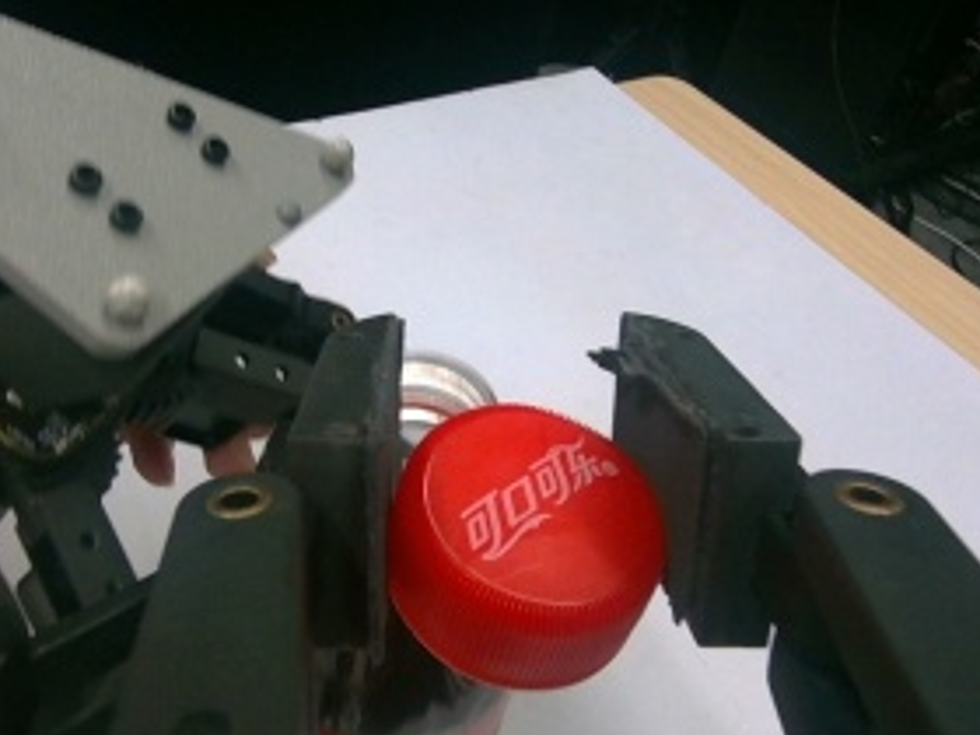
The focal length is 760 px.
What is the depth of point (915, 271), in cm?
50.4
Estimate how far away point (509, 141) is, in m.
0.545
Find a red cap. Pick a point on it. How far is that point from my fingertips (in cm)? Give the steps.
Where the fingertips would meet: at (503, 375), depth: about 11.2 cm
Red cap: at (523, 526), depth: about 8.0 cm
Ahead = object depth - fingertip depth = 8.0 - 11.2 = -3.2 cm
Right of the fingertips: about 0.0 cm
Down from the fingertips: about 1.4 cm
Straight-line distance = sqrt(ahead^2 + right^2 + down^2) = sqrt((-3.2)^2 + 0.0^2 + 1.4^2) = 3.5 cm
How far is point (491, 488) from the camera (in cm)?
8.3
